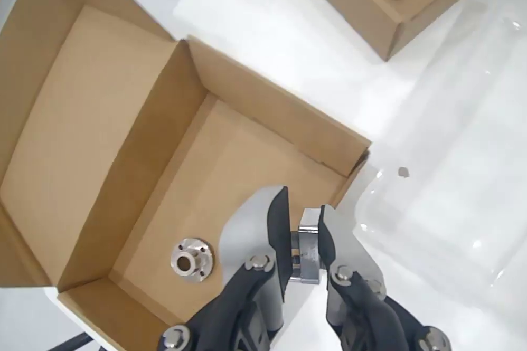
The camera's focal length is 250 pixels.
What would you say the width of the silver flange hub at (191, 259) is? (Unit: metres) The silver flange hub at (191, 259): about 0.055 m.
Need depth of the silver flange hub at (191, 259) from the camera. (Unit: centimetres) The camera is 30.1 cm from the silver flange hub at (191, 259).
